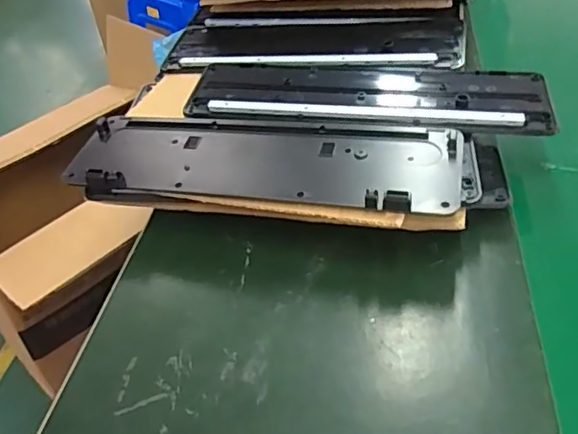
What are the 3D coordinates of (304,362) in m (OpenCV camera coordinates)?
(0.011, 0.104, 0.427)

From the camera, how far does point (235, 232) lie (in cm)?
52.2

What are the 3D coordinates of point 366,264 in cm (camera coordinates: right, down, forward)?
(6.4, 3.8, 48.8)

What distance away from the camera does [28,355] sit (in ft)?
3.72

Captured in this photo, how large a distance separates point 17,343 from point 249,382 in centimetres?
89.2

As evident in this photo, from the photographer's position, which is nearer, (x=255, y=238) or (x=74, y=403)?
(x=74, y=403)

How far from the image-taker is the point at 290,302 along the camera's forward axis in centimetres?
46.7

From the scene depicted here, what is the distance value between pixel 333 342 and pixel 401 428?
8.0 centimetres

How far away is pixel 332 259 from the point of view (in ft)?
1.63

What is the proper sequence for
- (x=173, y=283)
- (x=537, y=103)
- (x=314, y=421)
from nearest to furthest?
(x=314, y=421) < (x=173, y=283) < (x=537, y=103)

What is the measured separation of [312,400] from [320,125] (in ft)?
0.83

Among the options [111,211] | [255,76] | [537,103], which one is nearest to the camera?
[537,103]

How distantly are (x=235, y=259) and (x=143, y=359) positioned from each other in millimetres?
116

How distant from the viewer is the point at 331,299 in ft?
1.54

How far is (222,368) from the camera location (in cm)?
42.6

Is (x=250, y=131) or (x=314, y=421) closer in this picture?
(x=314, y=421)

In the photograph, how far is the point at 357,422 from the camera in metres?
0.39

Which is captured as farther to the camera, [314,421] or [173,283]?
[173,283]

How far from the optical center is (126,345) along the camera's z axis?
449 mm

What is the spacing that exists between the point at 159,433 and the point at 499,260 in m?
0.30

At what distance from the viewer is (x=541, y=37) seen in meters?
2.22

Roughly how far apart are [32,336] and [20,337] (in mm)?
25

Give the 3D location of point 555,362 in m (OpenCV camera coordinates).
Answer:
(0.201, 0.108, 0.455)
